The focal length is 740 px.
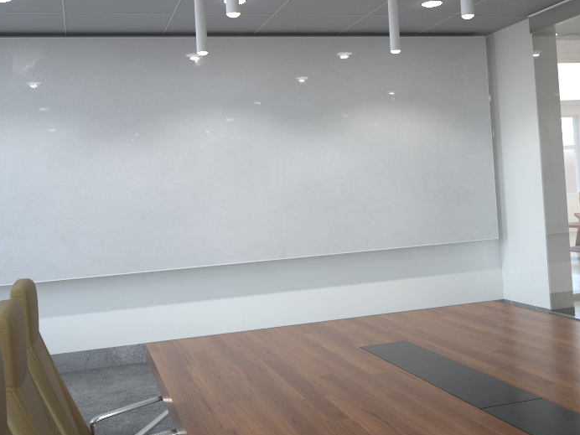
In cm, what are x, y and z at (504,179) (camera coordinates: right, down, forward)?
(263, -46, 902)

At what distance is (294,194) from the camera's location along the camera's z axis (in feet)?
27.2

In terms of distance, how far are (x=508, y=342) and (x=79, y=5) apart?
191 inches

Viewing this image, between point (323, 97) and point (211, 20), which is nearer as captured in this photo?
point (211, 20)

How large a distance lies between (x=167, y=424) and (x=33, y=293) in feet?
9.15

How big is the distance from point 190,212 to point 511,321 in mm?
4449

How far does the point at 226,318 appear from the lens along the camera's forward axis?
8.32m

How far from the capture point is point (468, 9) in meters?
4.04

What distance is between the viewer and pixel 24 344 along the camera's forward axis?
8.68 feet

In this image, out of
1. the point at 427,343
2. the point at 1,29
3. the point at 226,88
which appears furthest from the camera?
the point at 226,88

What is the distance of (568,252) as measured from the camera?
7869mm

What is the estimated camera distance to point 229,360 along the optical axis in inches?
149

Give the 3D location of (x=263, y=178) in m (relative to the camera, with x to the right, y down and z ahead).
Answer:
(-0.29, -0.43, 8.19)

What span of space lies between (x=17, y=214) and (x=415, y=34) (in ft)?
16.2

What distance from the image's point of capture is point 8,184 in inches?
295

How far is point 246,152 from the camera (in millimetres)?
8135

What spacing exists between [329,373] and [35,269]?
16.5 feet

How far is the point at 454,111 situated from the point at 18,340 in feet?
23.4

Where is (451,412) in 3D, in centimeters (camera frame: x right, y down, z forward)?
(58, 70, 268)

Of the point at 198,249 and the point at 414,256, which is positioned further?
the point at 414,256

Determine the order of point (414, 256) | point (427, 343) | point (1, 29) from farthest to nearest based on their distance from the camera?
point (414, 256) → point (1, 29) → point (427, 343)

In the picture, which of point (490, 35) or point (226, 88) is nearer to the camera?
point (226, 88)

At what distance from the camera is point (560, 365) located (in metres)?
3.22
